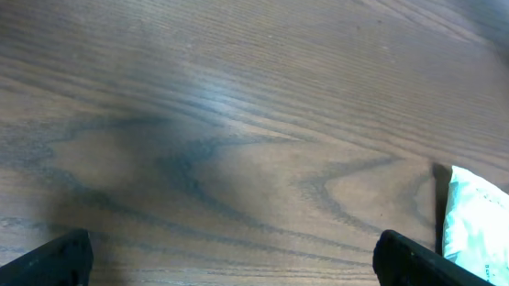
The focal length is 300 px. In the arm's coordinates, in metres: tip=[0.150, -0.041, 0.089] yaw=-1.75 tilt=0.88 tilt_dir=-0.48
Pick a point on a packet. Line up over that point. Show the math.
Packet: at (482, 224)
Spot straight below the gripper: (171, 250)
Gap right in the image ~ 0.260 m
Gap up in the image ~ 0.025 m
Image right, in the arm's axes = (cos(yaw), sin(yaw)) = (cos(-1.75), sin(-1.75)) = (-0.178, -0.984)
Image up, in the arm's axes = (-sin(yaw), cos(yaw)) = (0.984, -0.178)
Move = gap right * image right + gap up * image up = 0.260 * (-0.178, -0.984) + 0.025 * (0.984, -0.178) = (-0.022, -0.260) m
Goal = tip + move = (0.150, -0.041) + (-0.022, -0.260) = (0.128, -0.301) m
Length of the move = sqrt((-0.022)**2 + (-0.260)**2) = 0.261 m
Lined up before the move (within 0.02 m)? 0.261 >= 0.02, so no
